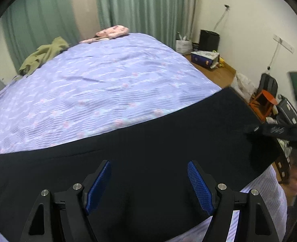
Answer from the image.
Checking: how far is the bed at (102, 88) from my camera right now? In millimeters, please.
Approximately 332 mm
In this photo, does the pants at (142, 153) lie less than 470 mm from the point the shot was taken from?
Yes
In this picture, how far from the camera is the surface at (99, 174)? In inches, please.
Approximately 3.4 in
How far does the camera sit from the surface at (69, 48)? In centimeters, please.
Approximately 80.2 cm
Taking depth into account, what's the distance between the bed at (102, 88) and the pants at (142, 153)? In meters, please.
Approximately 0.230 m
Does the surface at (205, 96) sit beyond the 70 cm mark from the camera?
No
